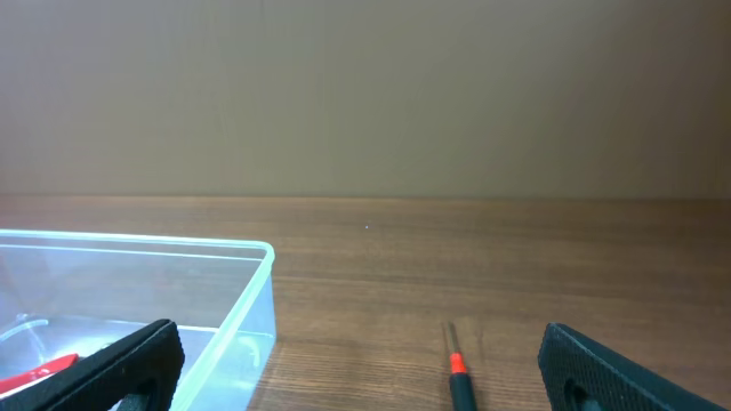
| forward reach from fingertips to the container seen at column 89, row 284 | 222 mm |
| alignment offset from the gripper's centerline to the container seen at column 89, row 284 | 270 mm to the left, then 151 mm down |
